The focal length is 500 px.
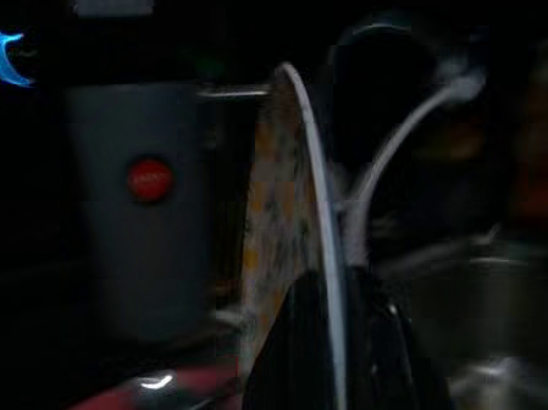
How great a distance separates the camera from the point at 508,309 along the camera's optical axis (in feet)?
2.171

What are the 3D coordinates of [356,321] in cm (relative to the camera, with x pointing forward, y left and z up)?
(8.3, -1.4, -1.9)

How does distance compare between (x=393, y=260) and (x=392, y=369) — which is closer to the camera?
(x=392, y=369)

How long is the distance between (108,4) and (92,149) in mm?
162

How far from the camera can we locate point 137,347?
453 mm

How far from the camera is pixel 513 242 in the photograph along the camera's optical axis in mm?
656

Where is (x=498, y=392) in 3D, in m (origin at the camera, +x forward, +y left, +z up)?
(0.628, -0.287, -0.240)

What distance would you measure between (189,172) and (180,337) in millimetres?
154

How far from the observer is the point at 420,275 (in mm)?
603

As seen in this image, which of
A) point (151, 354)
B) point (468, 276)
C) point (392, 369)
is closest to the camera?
point (392, 369)

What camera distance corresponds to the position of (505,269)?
654mm

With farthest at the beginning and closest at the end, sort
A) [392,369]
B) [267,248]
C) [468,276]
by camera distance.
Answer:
[468,276]
[267,248]
[392,369]

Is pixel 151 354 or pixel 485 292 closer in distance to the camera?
pixel 151 354

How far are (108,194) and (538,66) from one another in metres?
0.649

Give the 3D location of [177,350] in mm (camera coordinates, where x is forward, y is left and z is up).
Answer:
(444, 85, -128)

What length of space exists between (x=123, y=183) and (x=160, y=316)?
12.8 cm

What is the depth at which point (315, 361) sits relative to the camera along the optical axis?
0.251 feet

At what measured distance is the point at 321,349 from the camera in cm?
7.9

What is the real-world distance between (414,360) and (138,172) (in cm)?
38.5

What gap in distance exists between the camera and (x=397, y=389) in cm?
7.2

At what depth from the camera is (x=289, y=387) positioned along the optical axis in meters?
0.075

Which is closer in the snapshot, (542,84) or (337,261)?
(337,261)
